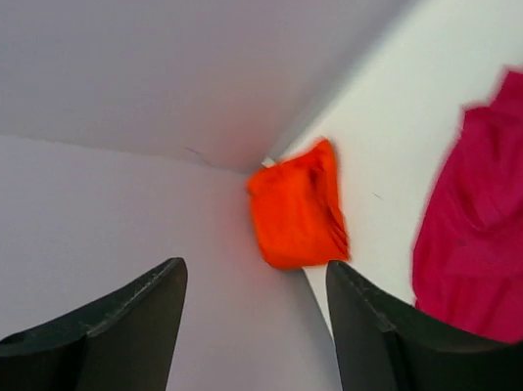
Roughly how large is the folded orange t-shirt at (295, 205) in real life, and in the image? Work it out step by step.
Physical span ≈ 20.1 cm
Edge pixels: (290, 159), (304, 267)
Span in pixels = √((304 − 290)² + (267 − 159)²) = 109 px
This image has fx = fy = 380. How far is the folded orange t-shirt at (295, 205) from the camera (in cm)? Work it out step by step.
Distance from the camera = focal length × physical span / span in pixels = 380 × 20.1 / 109 = 70.1 cm
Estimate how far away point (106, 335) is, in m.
0.08
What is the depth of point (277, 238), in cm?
67.1
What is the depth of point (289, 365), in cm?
60.0
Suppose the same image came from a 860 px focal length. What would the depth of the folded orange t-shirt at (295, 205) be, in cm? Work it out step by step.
Distance from the camera = focal length × physical span / span in pixels = 860 × 20.1 / 109 = 158.6 cm
